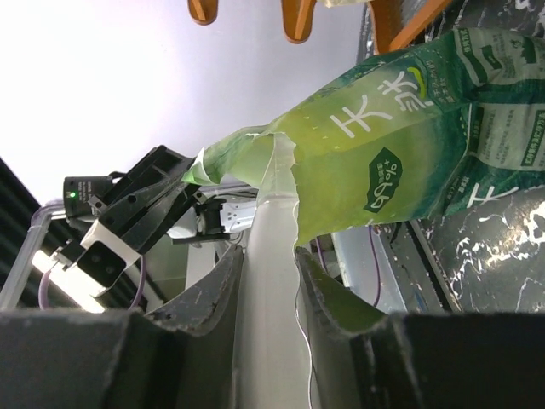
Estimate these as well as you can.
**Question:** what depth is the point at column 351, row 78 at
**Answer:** Looks like 217 mm.

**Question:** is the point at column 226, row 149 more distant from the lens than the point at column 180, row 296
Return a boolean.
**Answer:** true

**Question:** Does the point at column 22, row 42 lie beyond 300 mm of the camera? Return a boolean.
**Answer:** true

